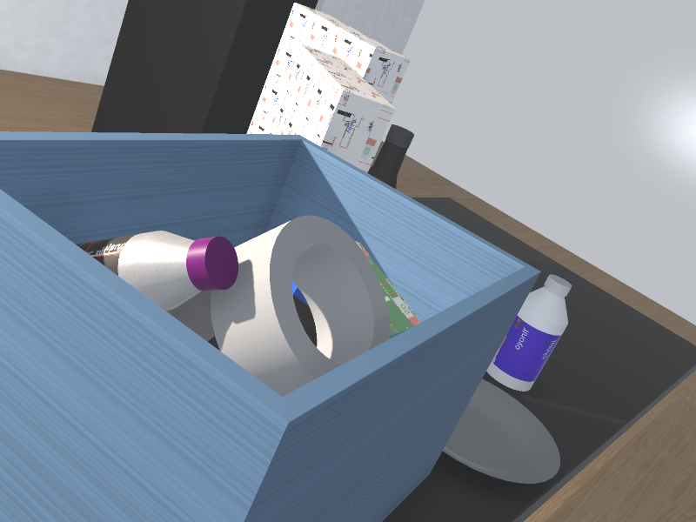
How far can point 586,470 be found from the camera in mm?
2475

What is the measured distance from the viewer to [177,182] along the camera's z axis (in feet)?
1.885

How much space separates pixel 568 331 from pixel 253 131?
1.935ft

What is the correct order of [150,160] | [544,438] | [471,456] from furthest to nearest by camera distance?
[544,438]
[471,456]
[150,160]

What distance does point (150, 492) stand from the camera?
1.084ft

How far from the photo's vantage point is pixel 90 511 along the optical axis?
352 mm

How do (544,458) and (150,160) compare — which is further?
(544,458)

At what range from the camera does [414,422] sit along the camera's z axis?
0.501 meters

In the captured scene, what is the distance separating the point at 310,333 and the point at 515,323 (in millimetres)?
456

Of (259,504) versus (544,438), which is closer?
(259,504)

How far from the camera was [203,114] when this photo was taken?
2.067m

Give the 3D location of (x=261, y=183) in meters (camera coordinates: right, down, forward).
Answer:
(-0.078, -0.070, 0.677)

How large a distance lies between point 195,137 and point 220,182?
60 mm

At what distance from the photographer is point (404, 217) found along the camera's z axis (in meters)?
0.657

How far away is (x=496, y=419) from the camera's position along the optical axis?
82.7 cm

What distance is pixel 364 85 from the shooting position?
0.785 metres

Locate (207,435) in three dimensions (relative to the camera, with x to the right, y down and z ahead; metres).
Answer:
(-0.058, 0.072, 0.309)

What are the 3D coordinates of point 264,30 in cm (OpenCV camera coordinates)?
(-22.7, -63.2, 204.7)

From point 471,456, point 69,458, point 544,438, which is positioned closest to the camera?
point 69,458

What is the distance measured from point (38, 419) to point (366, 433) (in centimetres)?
16.6

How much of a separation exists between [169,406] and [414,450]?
0.283 metres

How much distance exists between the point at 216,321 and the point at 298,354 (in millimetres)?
56
